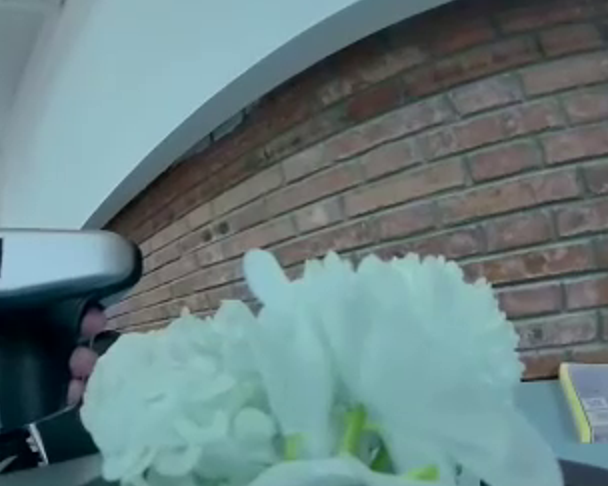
Input: I want to know how far the spot at <365, 215> is from the camera. Give it in mm. Roughly is fine.
Output: 582 millimeters from the camera.
Input: Am I right that the spot at <183, 195> is closer to the camera than the spot at <311, 139>, or not?
Output: No.
Input: the camera and the spot at <451, 199> less than 1000 millimeters apart?
Output: Yes.
Input: Which is nearest the camera out of the spot at <295, 263> and the spot at <559, 253>?
Output: The spot at <559, 253>, by the look of it.
